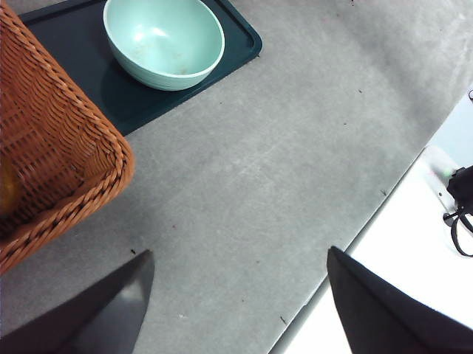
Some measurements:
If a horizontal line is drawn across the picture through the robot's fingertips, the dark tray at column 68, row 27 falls above it.
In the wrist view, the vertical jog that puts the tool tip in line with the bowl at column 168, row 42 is 8.2 centimeters up.
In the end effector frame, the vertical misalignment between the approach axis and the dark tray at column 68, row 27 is 9.6 centimeters up.
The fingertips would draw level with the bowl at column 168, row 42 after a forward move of 32.3 centimeters.
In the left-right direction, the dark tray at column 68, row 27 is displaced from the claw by 18.8 centimeters left.
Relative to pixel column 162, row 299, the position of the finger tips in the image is higher.
